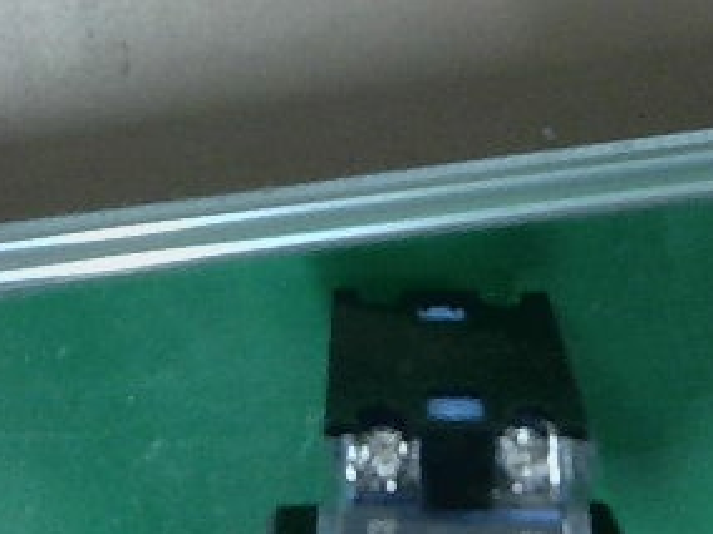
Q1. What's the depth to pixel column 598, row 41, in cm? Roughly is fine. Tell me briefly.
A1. The estimated depth of pixel column 598, row 41 from the camera is 22 centimetres.

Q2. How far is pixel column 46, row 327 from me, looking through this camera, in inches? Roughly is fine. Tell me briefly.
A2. From the viewpoint of this photo, pixel column 46, row 327 is 7 inches away.

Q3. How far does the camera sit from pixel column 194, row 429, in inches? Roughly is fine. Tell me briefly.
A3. Pixel column 194, row 429 appears at a camera distance of 7 inches.

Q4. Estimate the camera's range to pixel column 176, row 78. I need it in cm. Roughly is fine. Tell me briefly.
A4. Along the camera's viewing axis, pixel column 176, row 78 is 22 centimetres out.

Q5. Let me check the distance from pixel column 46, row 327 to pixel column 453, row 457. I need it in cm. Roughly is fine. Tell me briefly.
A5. Pixel column 46, row 327 and pixel column 453, row 457 sit about 7 centimetres from each other.

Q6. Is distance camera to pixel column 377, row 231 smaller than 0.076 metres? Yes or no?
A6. No.

